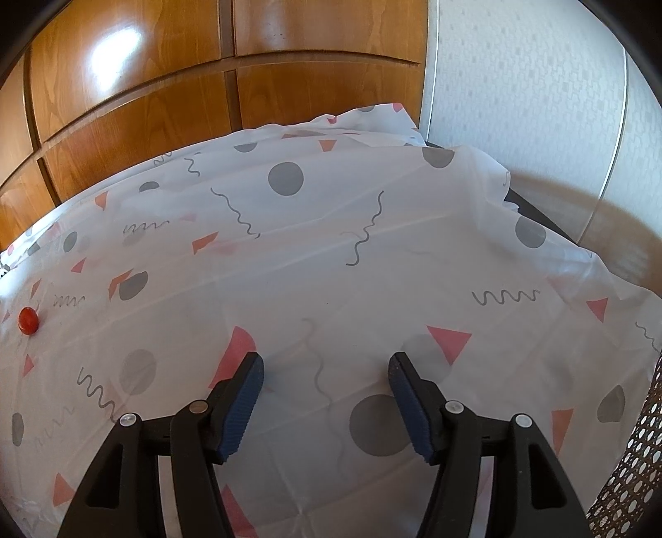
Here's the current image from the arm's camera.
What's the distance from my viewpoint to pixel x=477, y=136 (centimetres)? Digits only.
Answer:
35.0
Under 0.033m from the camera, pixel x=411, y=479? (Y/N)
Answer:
N.
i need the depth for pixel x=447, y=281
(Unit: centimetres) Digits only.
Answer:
16.0
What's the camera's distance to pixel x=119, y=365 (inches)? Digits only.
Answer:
4.5
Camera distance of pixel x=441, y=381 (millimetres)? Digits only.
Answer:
114
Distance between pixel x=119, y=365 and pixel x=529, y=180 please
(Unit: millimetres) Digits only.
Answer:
546
